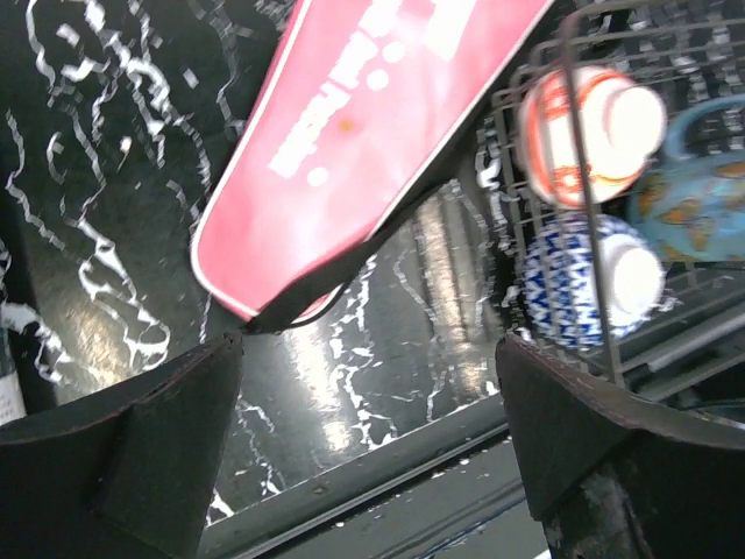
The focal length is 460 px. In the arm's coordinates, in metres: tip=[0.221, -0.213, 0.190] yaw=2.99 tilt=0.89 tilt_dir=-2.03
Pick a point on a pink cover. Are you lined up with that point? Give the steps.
Pink cover: pixel (374, 80)
Spot straight below the gripper: (281, 304)
Error right in the image ~ 0.056 m
Error up in the image ~ 0.149 m
Image right, in the arm's axes = (cos(yaw), sin(yaw)) = (cos(2.99), sin(2.99)) = (-0.989, 0.151)
Image up, in the arm's axes = (-sin(yaw), cos(yaw)) = (-0.151, -0.989)
Move = error right * image right + error up * image up = 0.056 * (-0.989, 0.151) + 0.149 * (-0.151, -0.989) = (-0.078, -0.139) m
Target = tip + move = (0.221, -0.213) + (-0.078, -0.139) = (0.143, -0.352) m
Distance to move = sqrt((-0.078)**2 + (-0.139)**2) = 0.159 m
Lined up (within 0.02 m)? 0.159 >= 0.02, so no
